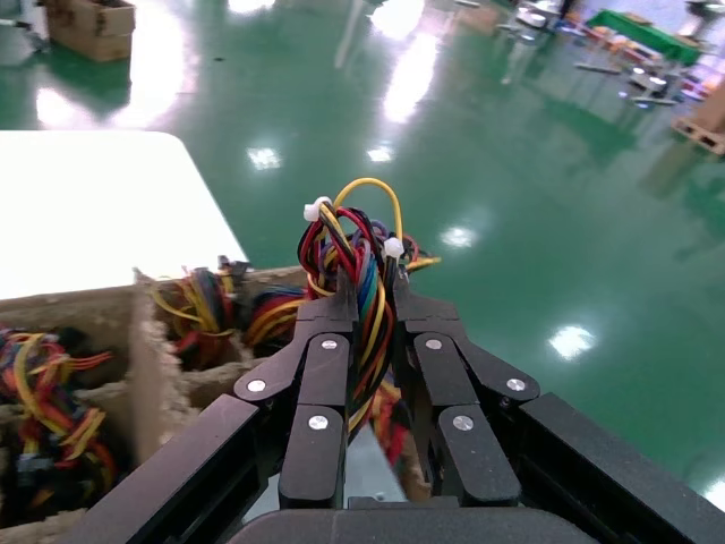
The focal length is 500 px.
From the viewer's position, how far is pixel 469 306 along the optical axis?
1982mm

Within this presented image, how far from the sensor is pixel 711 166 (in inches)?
174.88

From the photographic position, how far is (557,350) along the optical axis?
6.462 feet

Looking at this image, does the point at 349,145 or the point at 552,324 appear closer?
the point at 552,324

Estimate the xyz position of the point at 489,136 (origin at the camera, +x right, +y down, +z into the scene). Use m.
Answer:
(0.840, -0.896, 3.320)

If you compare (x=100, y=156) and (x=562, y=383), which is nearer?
(x=100, y=156)

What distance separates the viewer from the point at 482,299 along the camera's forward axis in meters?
2.040

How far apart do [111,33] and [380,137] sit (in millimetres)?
1419

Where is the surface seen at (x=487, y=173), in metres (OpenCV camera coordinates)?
(0.718, -0.565, 2.893)

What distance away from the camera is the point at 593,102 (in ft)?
15.558

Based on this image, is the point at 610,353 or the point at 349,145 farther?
the point at 349,145

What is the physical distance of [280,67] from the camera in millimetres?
3000

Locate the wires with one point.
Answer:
(359, 273)

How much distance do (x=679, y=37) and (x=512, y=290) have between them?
4433 millimetres

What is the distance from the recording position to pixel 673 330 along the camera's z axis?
7.771ft

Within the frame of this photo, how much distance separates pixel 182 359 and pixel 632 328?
2.312 m

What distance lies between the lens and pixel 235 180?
203.6 cm

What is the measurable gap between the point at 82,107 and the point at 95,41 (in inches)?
16.02
